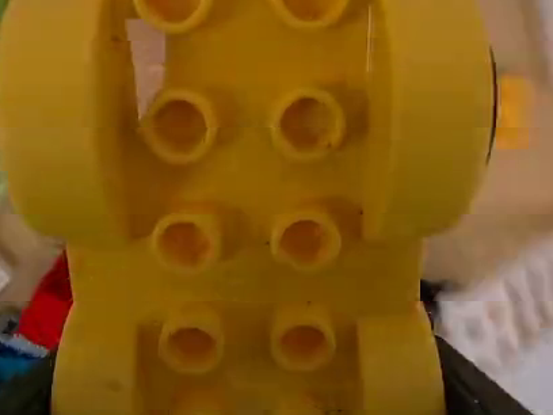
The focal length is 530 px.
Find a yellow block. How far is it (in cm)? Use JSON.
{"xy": [243, 221], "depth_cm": 7.3}
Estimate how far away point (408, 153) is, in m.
0.062
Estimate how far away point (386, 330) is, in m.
0.076
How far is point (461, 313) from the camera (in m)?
0.216
